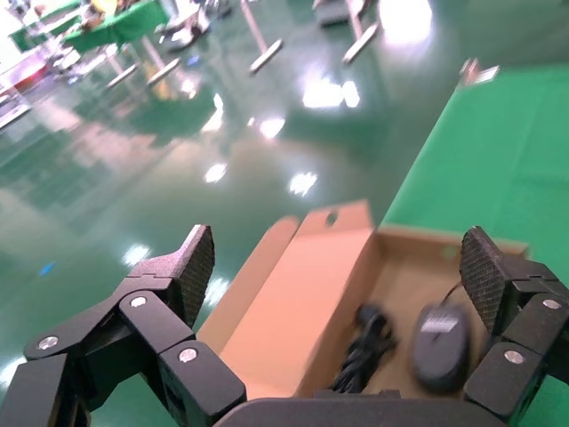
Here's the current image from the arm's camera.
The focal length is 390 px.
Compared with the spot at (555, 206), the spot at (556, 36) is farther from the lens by 115.0 cm.
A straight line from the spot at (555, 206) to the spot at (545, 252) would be 7.4 cm long.
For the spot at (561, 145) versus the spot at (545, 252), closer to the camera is the spot at (545, 252).
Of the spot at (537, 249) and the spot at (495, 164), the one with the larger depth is the spot at (495, 164).
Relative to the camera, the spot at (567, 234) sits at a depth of 41.1 cm.
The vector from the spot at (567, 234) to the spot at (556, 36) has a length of 166.9 cm.
